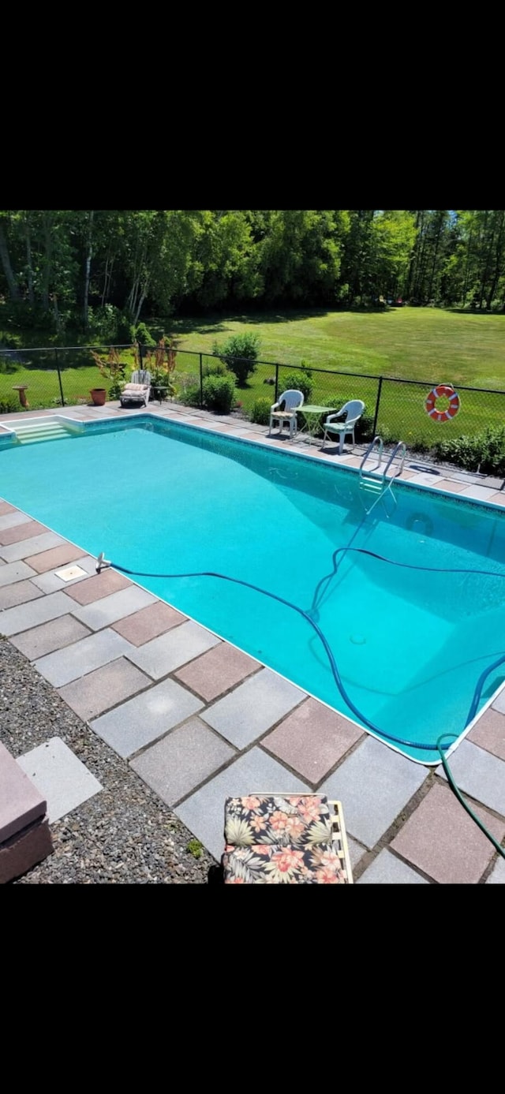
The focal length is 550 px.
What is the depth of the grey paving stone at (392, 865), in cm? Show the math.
Edges: (357, 882), (428, 882)
Physical span ≈ 31.6 cm
Span in the image = 428 - 357 = 71 px
Distance from the camera = focal length × physical span / span in the image = 550 × 31.6 / 71 = 244.8 cm
